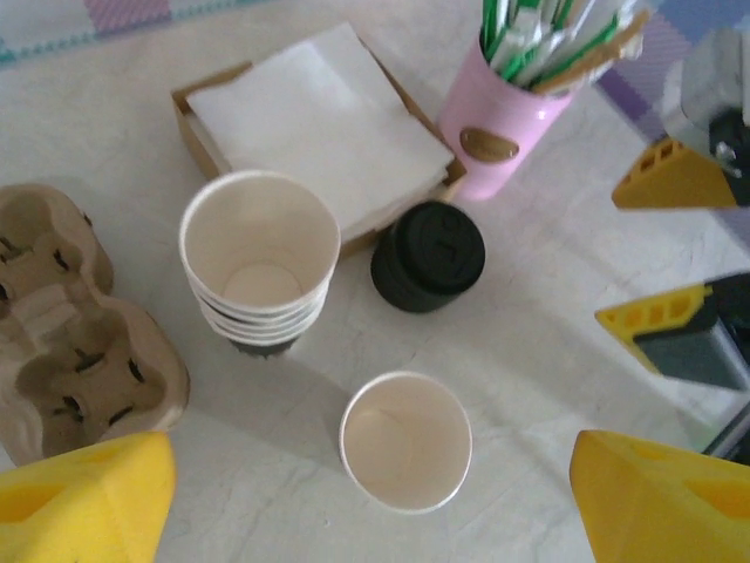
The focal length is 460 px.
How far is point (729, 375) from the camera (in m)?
0.202
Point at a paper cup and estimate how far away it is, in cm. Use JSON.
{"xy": [404, 434], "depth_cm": 40.5}
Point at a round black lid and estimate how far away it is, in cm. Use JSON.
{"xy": [438, 241], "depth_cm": 39.4}
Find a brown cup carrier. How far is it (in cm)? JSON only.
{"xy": [91, 374], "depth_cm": 33.8}
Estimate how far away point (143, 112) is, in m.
0.481
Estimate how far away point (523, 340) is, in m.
0.463
